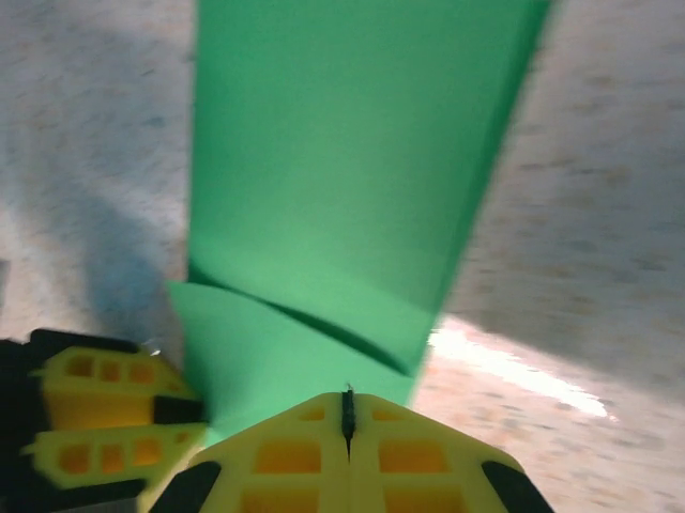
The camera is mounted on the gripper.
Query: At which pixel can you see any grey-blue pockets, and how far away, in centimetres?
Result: not visible
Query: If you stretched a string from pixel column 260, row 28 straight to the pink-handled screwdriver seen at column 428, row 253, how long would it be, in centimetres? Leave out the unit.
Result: not in the image
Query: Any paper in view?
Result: yep
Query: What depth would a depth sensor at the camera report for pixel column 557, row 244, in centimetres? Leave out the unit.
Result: 9.5
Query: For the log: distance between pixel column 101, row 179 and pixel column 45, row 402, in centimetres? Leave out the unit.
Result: 8.8
